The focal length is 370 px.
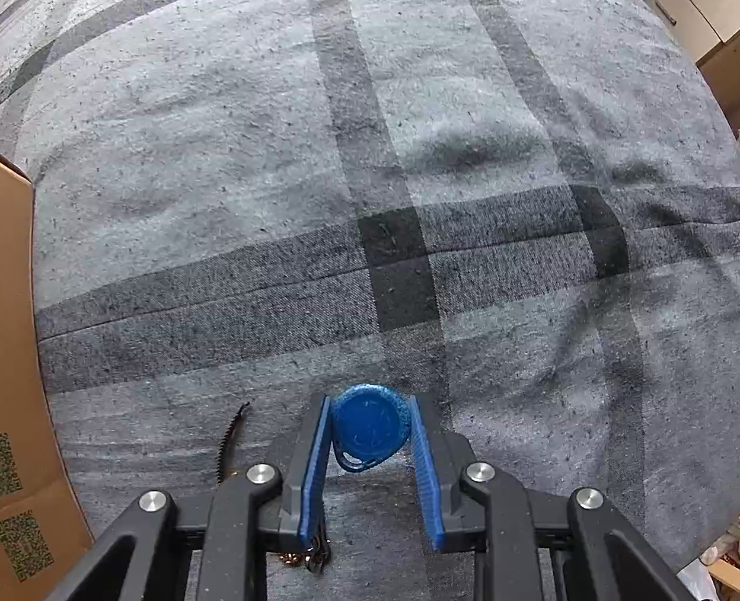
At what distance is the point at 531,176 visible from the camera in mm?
171

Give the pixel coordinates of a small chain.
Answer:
[312, 557]

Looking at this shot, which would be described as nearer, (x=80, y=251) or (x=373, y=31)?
(x=80, y=251)

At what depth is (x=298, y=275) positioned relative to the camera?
0.545 feet

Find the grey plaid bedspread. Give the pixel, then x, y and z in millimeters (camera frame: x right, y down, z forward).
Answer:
[378, 166], at (4, -66, 171)

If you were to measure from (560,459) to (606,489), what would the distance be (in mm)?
44

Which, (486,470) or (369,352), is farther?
(369,352)

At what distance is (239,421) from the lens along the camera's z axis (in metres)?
0.158

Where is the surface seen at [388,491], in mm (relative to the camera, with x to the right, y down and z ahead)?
(8, 89, 154)

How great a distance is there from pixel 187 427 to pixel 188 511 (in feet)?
0.343

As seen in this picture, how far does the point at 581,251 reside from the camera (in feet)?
0.540

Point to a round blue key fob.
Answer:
(372,424)

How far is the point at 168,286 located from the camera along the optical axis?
0.164 metres

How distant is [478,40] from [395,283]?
0.176 m

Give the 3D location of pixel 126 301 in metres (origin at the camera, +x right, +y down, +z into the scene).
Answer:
(-0.128, 0.000, 0.161)

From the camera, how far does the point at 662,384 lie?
15.9 centimetres

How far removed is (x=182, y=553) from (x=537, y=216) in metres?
0.193

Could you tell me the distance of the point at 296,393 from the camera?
0.159 metres

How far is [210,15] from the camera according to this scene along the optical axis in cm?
18.9

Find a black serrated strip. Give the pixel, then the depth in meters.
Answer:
(226,444), 0.156 meters
